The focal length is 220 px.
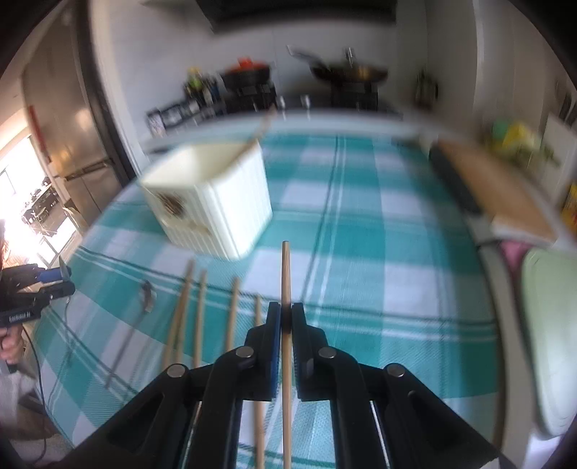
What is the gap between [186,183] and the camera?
345mm

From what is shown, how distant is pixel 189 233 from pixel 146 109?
0.84m

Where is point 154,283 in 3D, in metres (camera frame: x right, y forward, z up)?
(-0.197, 0.293, -0.052)

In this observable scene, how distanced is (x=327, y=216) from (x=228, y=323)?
0.22 metres

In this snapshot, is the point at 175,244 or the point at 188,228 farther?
the point at 175,244

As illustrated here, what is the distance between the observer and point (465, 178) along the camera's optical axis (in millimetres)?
291

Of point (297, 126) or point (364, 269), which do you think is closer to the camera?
point (364, 269)

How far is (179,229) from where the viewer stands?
0.30 metres

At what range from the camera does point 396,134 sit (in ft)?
1.72

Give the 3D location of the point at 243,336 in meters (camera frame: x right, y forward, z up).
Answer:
(-0.045, 0.232, -0.097)

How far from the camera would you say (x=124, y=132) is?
1.998 feet

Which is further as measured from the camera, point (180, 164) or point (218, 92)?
point (218, 92)

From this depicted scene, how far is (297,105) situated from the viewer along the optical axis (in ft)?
2.19

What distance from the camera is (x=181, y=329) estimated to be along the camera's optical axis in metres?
0.24

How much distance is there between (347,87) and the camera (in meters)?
0.63

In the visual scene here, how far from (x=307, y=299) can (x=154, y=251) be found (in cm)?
27.2

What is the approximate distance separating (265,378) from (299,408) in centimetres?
15.7
